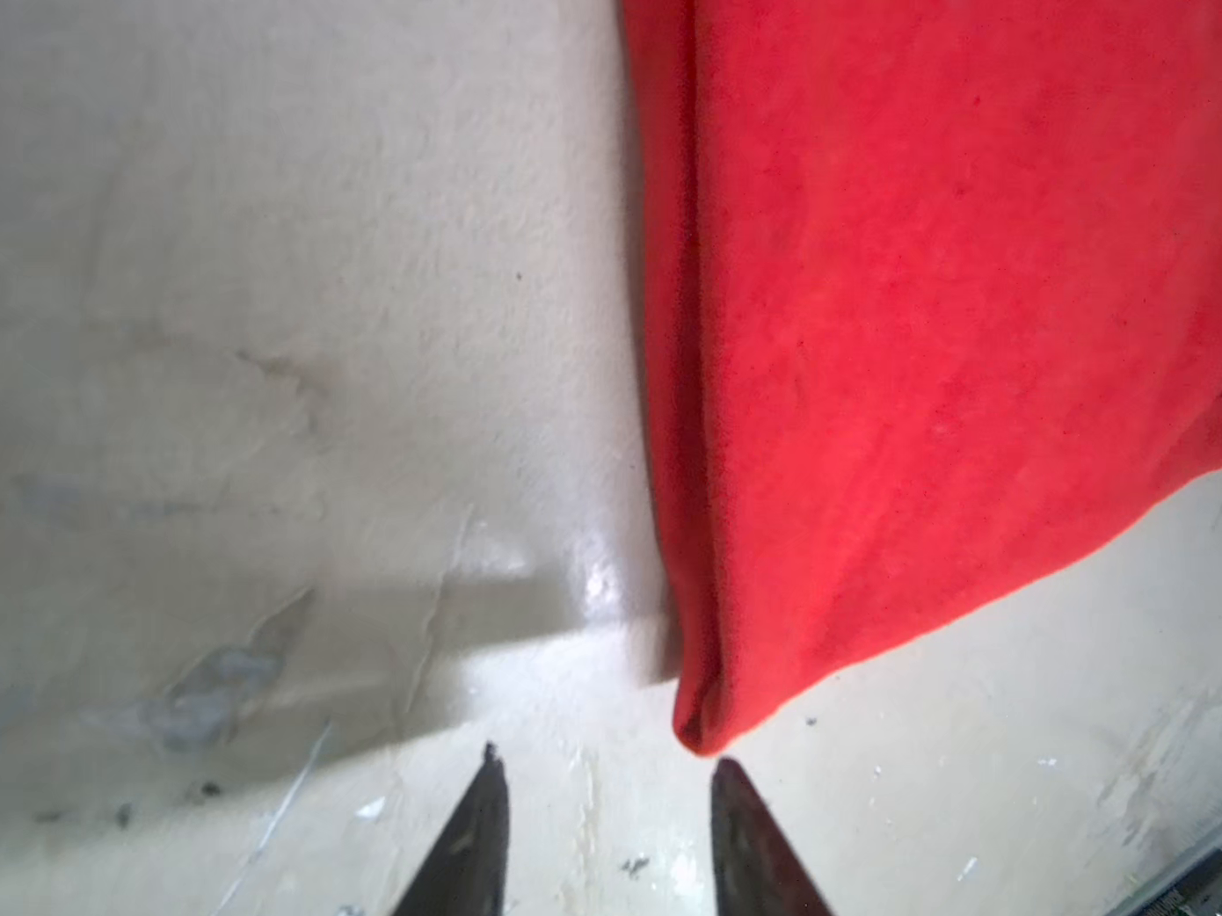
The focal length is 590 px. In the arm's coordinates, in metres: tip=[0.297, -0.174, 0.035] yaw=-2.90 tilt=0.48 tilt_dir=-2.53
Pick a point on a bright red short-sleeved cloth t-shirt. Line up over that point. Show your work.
Bright red short-sleeved cloth t-shirt: pixel (985, 258)
Going straight down, the gripper lands at: (556, 698)
Gap right in the image ≈ 0.091 m
Gap up in the image ≈ 0.076 m
Image right, in the arm's axes = (cos(yaw), sin(yaw)) = (cos(-2.90), sin(-2.90)) = (-0.971, -0.239)
Image up, in the arm's axes = (-sin(yaw), cos(yaw)) = (0.239, -0.971)
Move = gap right × image right + gap up × image up = 0.091 × (-0.971, -0.239) + 0.076 × (0.239, -0.971) = (-0.070, -0.096) m
New position = tip + move = (0.297, -0.174) + (-0.070, -0.096) = (0.227, -0.270) m
Distance to move = √((-0.070)² + (-0.096)²) = 0.119 m
Lined up before the move (within 0.02 m)? 0.119 ≥ 0.02, so no
